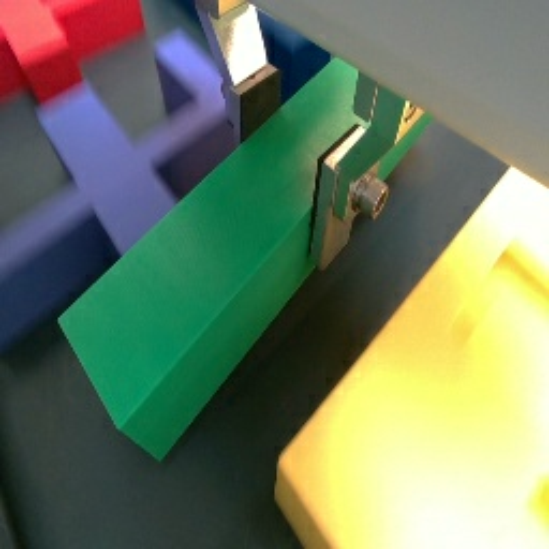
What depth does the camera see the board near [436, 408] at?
9.2 cm.
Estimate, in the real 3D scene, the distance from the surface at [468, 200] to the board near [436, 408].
14.3 cm.
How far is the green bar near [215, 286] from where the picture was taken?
10.8 cm.
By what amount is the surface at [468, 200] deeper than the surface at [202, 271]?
8.9 cm.
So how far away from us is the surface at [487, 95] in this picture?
4.8 cm.
